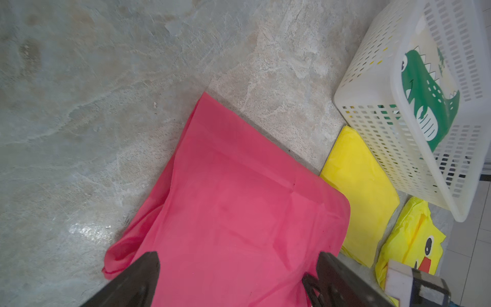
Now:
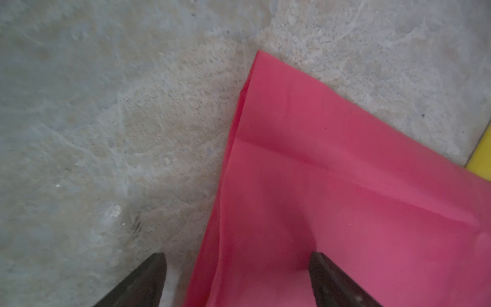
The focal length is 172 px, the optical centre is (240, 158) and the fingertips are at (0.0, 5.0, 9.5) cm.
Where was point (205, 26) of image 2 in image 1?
[162, 118]
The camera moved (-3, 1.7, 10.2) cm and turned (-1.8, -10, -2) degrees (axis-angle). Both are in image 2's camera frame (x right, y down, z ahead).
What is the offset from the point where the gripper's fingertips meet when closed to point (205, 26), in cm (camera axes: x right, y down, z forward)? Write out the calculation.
Same point in image 1: (162, 118)
Lens distortion: small
With the camera's turn undone = (162, 118) rotated by (1.8, 10, 2) degrees = (197, 113)
Parallax in y = 113 - 26 = 87 px
Pixels from centre = 113 - 158 = -45 px
Depth = (focal length * move down - pixels from centre * move ahead) / parallax = (172 * 1.7 - (-45) * 10.2) / 87 = (292.4 - (-459)) / 87 = 751.4 / 87 = 8.6 cm
Right of the camera: about -1.8 cm
Down from the camera: about -6.2 cm
Offset = (right, down, depth) - fingertips = (-1.8, -6.2, 8.6) - (0.0, 5.0, 9.5) = (-1.8, -11.2, -0.9) cm
Between the fingers? no
